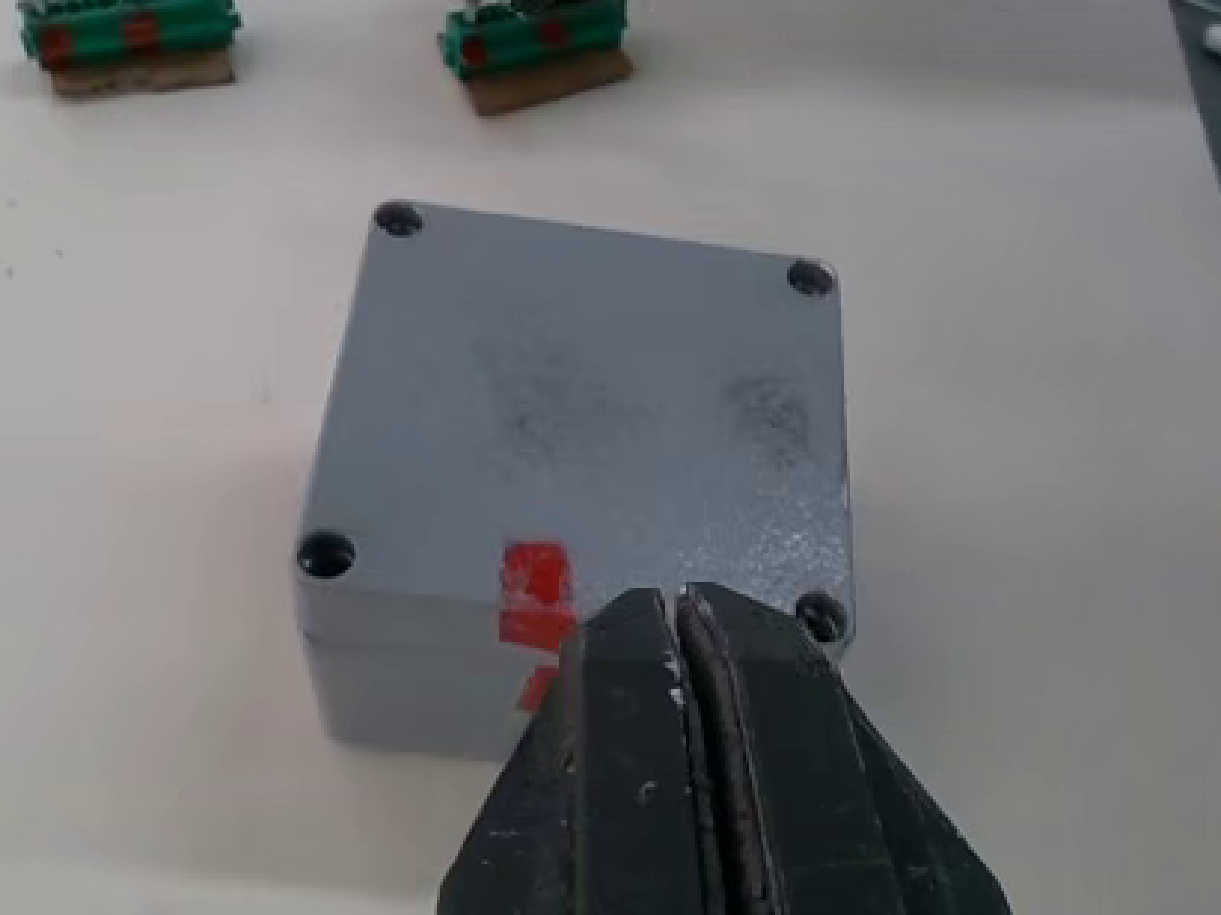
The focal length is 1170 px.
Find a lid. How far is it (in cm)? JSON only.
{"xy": [589, 402], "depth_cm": 17.0}
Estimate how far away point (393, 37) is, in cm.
29.9
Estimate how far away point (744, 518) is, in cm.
16.3
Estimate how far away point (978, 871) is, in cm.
6.6
